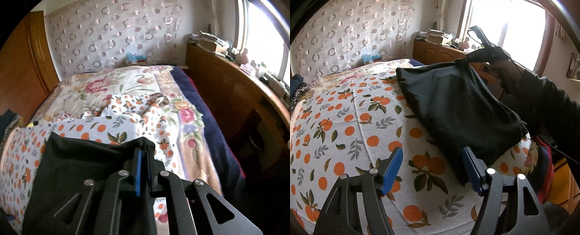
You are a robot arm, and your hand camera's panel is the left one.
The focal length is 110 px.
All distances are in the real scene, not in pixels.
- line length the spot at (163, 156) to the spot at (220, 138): 13.2 in.
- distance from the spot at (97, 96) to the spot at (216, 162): 33.8 in.
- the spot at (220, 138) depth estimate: 19.1 in.
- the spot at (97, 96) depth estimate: 30.6 in.
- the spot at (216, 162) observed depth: 16.0 in.
